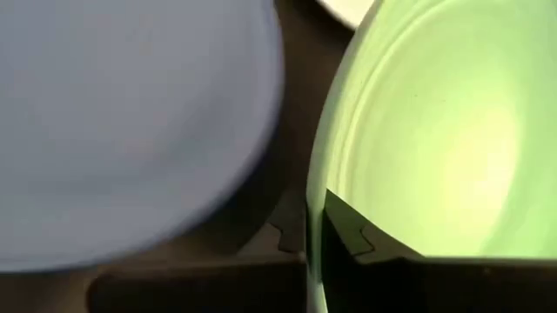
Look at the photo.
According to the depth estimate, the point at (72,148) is 15.7 cm from the camera.
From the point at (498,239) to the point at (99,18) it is 27.3 cm.
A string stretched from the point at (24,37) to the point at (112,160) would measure 7.7 cm.
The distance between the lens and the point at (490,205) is 16.3 cm.
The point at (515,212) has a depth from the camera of 16.8 cm.
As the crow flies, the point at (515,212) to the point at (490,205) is 2.1 cm.
